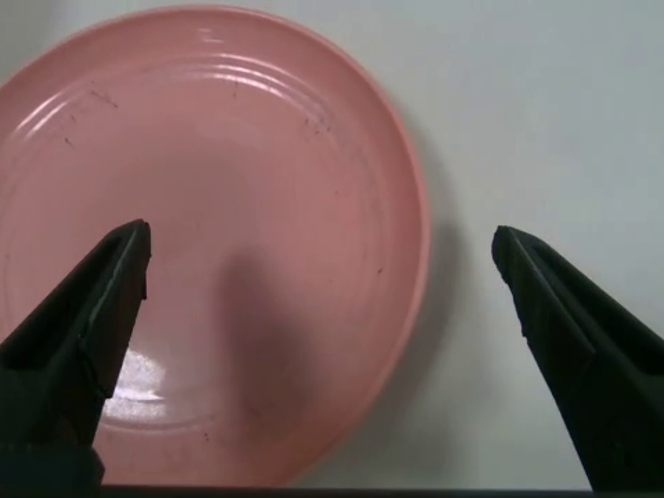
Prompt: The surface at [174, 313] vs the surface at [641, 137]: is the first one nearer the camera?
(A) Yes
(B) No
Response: A

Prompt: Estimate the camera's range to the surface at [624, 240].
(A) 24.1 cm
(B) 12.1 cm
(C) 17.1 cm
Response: C

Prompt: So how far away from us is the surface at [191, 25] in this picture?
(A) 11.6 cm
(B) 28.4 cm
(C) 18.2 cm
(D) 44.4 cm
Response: C

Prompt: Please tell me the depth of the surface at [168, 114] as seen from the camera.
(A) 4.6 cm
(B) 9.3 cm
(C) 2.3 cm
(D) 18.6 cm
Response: D

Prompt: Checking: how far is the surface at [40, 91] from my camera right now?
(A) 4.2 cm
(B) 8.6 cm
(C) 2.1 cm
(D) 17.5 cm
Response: D

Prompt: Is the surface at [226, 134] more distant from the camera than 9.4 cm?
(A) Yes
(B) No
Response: A

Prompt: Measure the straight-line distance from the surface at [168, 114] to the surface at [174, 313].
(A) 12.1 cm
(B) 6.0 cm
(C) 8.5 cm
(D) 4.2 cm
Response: C

